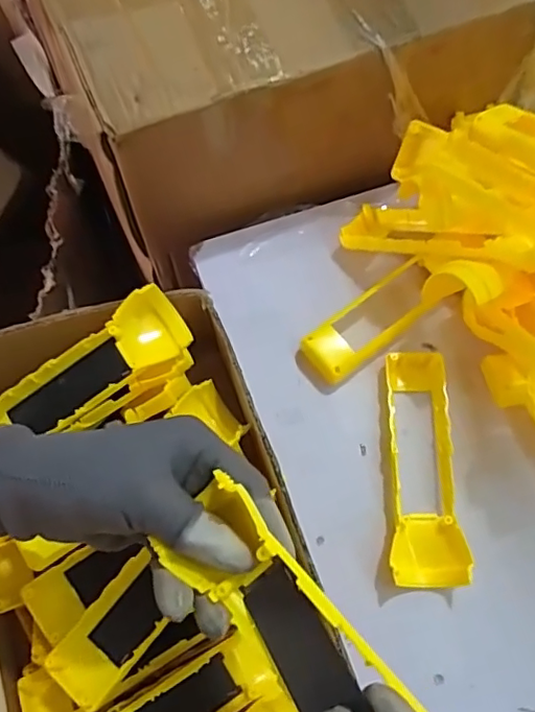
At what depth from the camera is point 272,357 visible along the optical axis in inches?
17.66

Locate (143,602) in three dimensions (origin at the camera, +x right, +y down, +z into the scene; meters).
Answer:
(-0.083, 0.165, 0.383)

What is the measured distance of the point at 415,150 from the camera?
1.459ft

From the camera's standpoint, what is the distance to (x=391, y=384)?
1.422ft

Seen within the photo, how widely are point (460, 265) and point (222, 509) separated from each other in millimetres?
224

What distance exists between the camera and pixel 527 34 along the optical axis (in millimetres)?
446

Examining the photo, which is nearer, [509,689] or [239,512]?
[239,512]

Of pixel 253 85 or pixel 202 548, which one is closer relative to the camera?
pixel 202 548

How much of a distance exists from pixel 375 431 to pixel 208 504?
0.179m

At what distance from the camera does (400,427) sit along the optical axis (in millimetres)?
420

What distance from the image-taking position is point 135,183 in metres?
0.439

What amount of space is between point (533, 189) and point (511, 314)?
8.4 cm

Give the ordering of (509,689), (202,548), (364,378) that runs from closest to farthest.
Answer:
(202,548) < (509,689) < (364,378)

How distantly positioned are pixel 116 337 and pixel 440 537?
26.0cm

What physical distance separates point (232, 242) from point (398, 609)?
0.305 m

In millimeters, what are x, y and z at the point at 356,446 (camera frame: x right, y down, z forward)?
(64, 65, 417)

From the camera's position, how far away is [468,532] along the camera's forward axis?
15.51 inches

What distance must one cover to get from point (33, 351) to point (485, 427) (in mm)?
324

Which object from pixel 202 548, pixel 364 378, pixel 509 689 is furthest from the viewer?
pixel 364 378

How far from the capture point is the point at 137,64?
0.393 meters

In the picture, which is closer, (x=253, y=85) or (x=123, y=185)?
(x=253, y=85)

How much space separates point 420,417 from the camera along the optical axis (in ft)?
1.412

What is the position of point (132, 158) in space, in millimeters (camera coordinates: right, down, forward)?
(-91, -133, 412)
